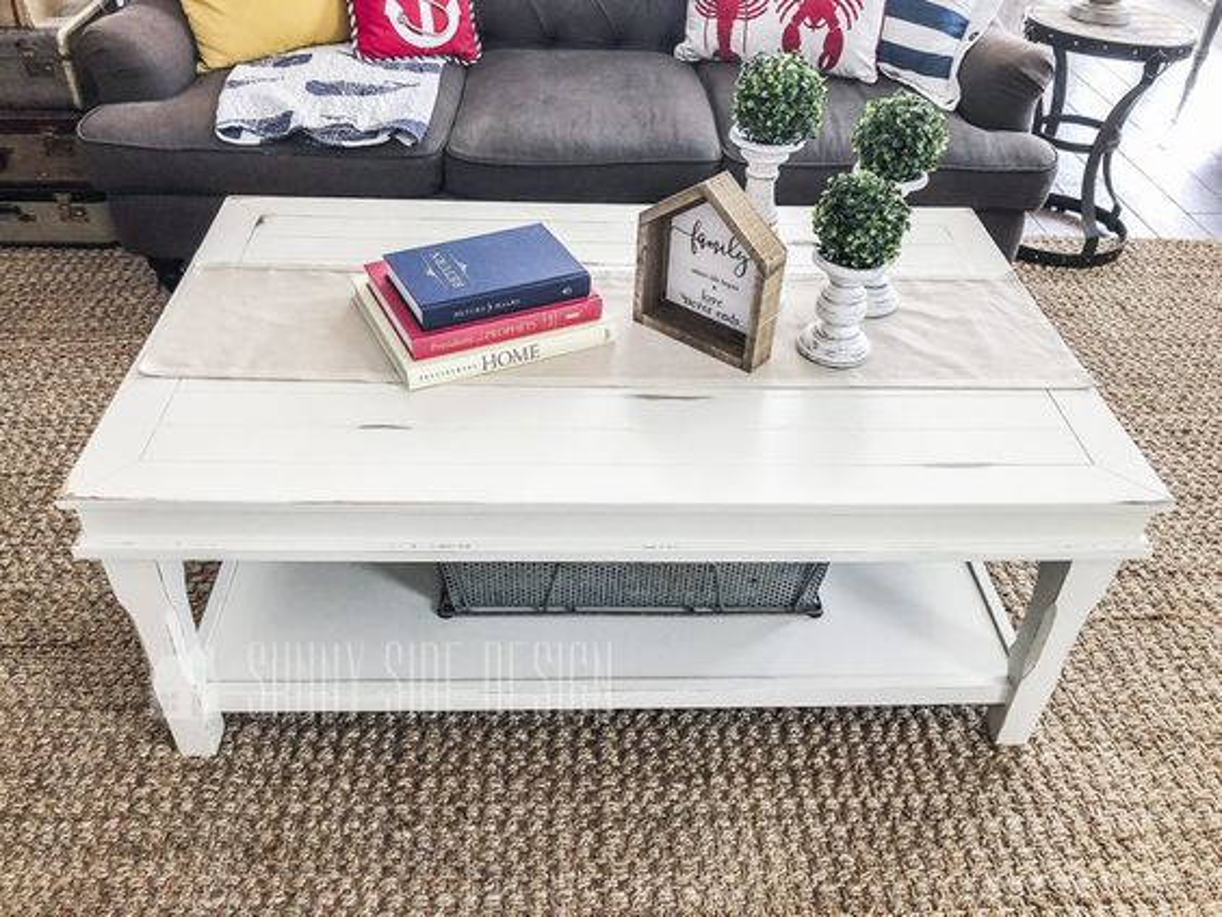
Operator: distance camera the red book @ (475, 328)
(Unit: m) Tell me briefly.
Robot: Maybe 2.06m.
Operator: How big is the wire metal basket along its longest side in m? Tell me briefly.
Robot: Around 0.48m, longest side.
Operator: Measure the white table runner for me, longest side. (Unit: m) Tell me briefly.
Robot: I make the white table runner about 1.16m.
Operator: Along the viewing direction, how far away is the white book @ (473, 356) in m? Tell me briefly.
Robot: 2.06m or so.
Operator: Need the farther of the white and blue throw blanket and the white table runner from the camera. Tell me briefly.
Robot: the white and blue throw blanket
